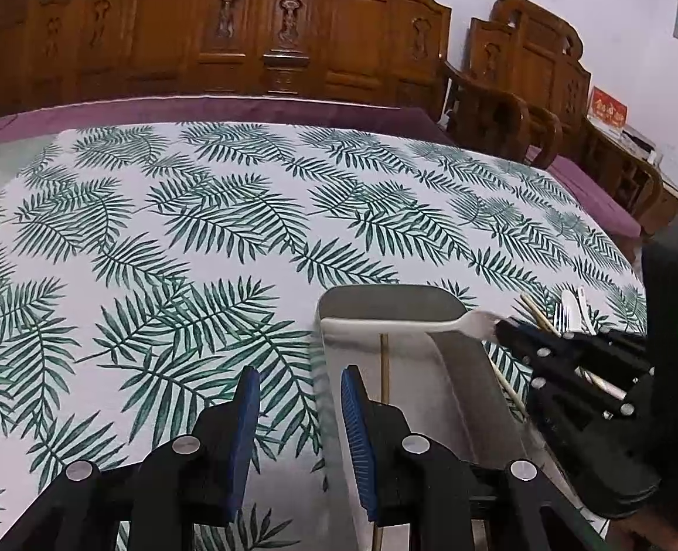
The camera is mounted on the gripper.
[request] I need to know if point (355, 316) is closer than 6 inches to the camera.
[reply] No
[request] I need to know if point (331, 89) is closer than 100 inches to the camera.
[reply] Yes
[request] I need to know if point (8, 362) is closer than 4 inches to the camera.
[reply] No
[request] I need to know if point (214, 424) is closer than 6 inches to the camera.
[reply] Yes
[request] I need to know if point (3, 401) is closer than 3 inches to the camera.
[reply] No
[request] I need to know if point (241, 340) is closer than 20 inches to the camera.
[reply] Yes
